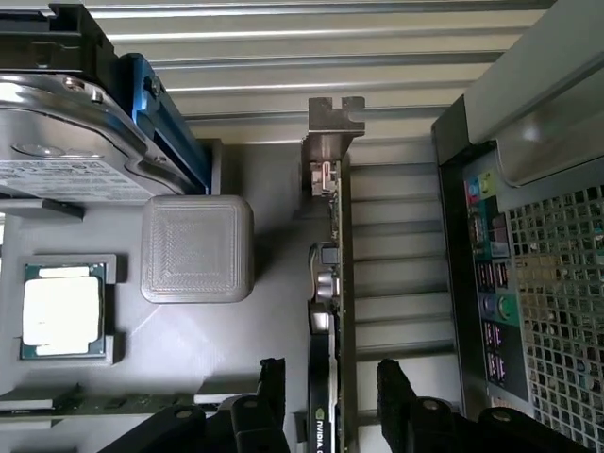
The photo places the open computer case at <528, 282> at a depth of 18.1cm.
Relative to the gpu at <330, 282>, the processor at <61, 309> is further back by 5.0cm.
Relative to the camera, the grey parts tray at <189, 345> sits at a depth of 22.9cm.
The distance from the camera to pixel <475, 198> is 22.4cm.
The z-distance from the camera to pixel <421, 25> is 26.6cm.
